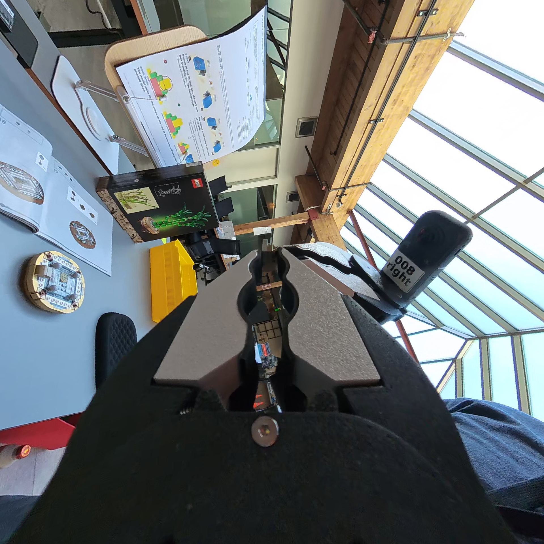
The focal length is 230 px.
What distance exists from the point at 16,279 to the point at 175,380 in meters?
0.419

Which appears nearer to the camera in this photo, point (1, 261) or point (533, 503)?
point (533, 503)

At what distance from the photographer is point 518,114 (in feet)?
9.466

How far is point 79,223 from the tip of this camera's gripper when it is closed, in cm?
51.6

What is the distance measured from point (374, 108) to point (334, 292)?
4302mm

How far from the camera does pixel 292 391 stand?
5.91 inches

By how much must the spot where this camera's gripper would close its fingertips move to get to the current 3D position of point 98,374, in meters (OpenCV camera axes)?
(-0.328, 0.208, 0.279)

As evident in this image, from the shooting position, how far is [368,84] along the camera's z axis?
307.5 cm

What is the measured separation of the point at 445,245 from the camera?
0.203 meters

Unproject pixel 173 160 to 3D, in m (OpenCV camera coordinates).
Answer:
(-0.289, -0.328, 0.671)

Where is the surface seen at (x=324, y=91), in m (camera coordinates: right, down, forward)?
(0.970, -3.346, 4.235)

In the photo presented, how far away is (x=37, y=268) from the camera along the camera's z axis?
334 millimetres

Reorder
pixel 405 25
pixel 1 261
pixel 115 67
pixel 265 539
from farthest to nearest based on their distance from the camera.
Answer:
pixel 405 25
pixel 115 67
pixel 1 261
pixel 265 539

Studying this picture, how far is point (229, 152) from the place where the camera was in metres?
0.753

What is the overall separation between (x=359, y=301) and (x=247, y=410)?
1.092ft

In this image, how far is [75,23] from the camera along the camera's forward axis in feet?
6.676

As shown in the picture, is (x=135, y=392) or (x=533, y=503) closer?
(x=135, y=392)

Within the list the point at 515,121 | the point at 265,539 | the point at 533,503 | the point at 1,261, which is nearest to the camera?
the point at 265,539

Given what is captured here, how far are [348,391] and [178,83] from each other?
0.710 metres

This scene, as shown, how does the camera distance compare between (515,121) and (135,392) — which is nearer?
(135,392)

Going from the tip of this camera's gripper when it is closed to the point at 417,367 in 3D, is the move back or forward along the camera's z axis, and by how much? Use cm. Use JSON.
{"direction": "back", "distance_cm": 8.6}

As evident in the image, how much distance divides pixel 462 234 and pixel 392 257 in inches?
2.58

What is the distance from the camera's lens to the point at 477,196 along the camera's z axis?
3.783 metres

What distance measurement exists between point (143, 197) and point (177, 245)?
0.886 feet

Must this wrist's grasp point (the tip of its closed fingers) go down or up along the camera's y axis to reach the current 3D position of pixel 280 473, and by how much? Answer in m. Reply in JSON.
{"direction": "down", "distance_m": 0.053}

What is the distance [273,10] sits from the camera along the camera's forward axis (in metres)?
3.254

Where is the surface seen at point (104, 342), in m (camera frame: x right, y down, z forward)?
(-0.331, 0.141, 0.452)
